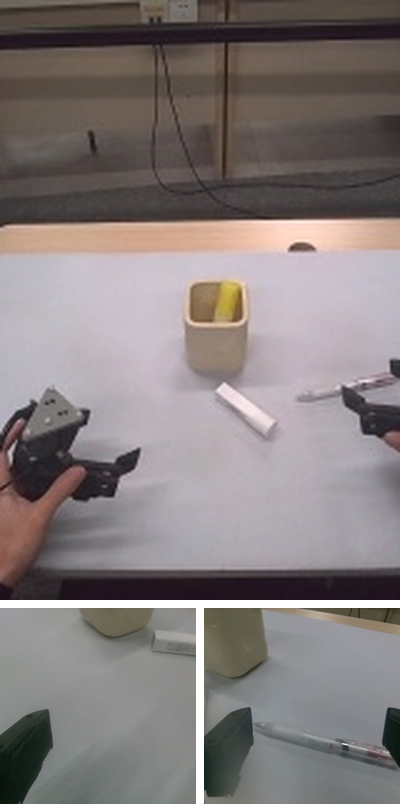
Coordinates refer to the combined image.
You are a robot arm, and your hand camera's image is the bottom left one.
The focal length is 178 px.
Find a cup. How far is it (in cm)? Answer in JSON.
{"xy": [118, 620], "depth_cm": 20.5}
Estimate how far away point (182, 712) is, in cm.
17.1
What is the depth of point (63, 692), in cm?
17.1
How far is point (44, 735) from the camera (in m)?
0.088
